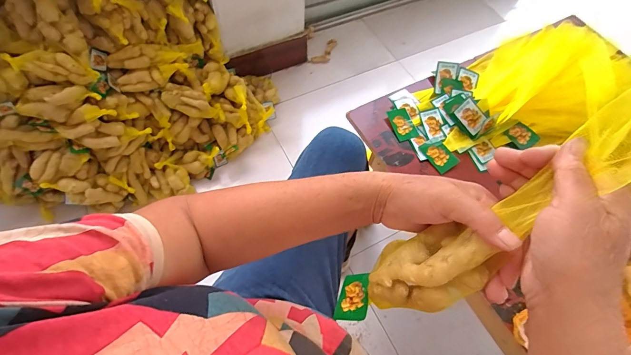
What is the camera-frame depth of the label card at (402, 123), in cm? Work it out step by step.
Edges: (394, 108), (408, 140)
Physical size across the view ≈ 6.1 cm
Apparent size = √((408 - 394)² + (140 - 108)²) = 35 px
Focal length ≈ 330 px
Distance = focal length · physical size / apparent size = 330 · 6.1 / 35 = 57.5 cm
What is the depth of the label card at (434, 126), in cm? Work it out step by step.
Edges: (429, 110), (440, 139)
Physical size across the view ≈ 5.5 cm
Apparent size = √((440 - 429)² + (139 - 110)²) = 31 px
Distance = focal length · physical size / apparent size = 330 · 5.5 / 31 = 58.5 cm
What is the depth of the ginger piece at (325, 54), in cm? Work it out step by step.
Edges: (312, 63), (336, 40)
Physical size across the view ≈ 13.3 cm
Apparent size = √((336 - 312)² + (63 - 40)²) = 33 px
Distance = focal length · physical size / apparent size = 330 · 13.3 / 33 = 133.0 cm
